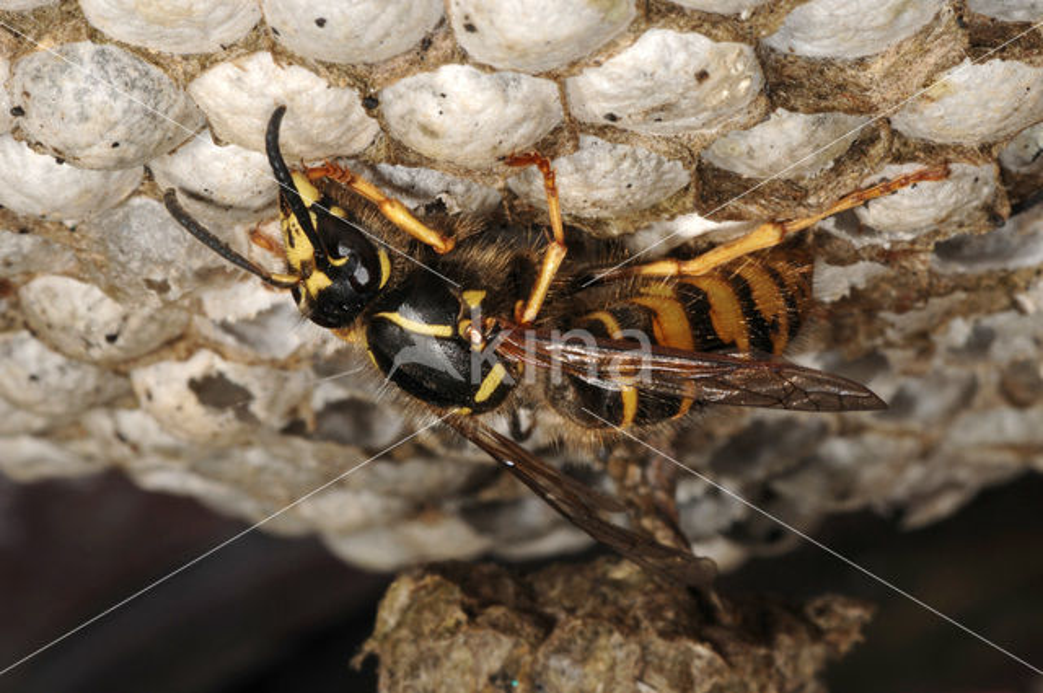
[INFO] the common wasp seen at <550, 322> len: 2 cm
